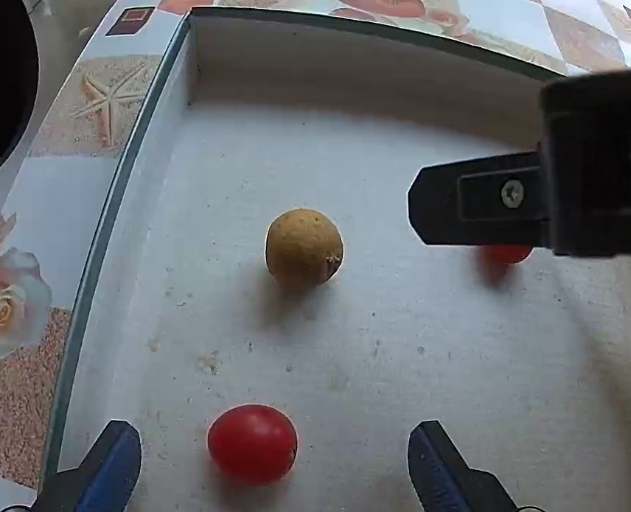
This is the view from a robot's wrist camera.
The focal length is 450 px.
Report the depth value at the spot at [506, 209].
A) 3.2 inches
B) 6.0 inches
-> A) 3.2 inches
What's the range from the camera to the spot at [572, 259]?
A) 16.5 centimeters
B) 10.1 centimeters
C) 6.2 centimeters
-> A) 16.5 centimeters
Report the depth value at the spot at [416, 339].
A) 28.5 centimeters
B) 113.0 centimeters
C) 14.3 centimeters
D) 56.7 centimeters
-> C) 14.3 centimeters
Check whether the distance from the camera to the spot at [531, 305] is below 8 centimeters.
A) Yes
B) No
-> B) No
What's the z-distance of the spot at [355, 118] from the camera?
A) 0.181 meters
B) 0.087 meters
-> A) 0.181 meters
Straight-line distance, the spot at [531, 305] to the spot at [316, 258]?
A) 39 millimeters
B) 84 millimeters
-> B) 84 millimeters
